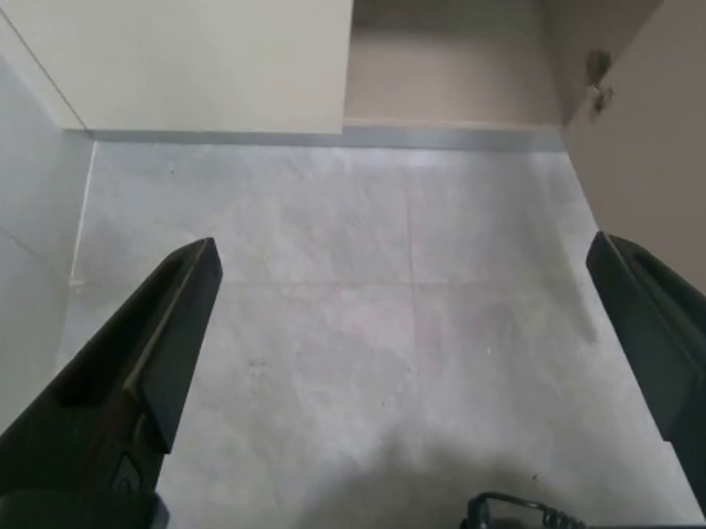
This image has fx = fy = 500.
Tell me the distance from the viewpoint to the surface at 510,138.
~86.1 cm

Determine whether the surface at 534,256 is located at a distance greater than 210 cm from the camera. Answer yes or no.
no

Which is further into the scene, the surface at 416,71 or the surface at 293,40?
the surface at 416,71

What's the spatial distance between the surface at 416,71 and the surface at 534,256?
~39.0 cm

